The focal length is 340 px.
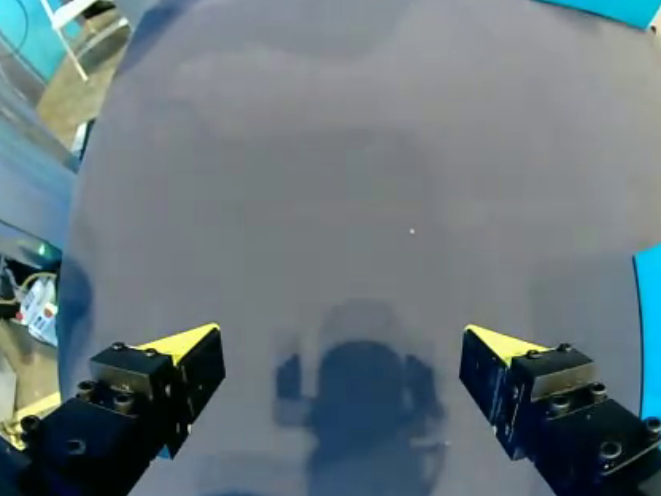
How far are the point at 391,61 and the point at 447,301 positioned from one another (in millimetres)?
262

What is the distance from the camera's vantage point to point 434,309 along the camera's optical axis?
0.26 m

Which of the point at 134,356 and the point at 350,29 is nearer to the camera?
the point at 134,356

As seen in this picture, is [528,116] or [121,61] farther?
[121,61]

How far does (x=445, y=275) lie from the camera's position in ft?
0.88

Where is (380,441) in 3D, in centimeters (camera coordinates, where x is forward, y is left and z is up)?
(24.4, -3.9, -16.2)

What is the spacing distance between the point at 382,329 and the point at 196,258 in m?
0.18

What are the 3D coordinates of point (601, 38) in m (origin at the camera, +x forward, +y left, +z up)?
(0.314, -0.426, 0.312)

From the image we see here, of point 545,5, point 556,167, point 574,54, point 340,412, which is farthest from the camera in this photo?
point 545,5

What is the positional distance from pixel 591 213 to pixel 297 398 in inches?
13.00

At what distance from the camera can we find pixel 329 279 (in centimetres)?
27.9

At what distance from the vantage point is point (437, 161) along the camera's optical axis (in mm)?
293

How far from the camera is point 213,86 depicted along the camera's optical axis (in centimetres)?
34.3

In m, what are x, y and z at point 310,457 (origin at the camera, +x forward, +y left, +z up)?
(0.245, 0.018, -0.179)

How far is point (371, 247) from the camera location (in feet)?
0.92

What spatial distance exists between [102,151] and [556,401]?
0.47 metres

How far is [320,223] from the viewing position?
29.1 centimetres

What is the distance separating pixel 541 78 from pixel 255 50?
0.35 m

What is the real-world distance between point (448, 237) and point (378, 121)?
13.2cm

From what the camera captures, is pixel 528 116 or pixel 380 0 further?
pixel 380 0

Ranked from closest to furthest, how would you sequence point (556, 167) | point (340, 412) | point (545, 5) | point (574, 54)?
point (340, 412) < point (556, 167) < point (574, 54) < point (545, 5)

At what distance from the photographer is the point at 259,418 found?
257 mm

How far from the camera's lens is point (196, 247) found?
0.30 meters
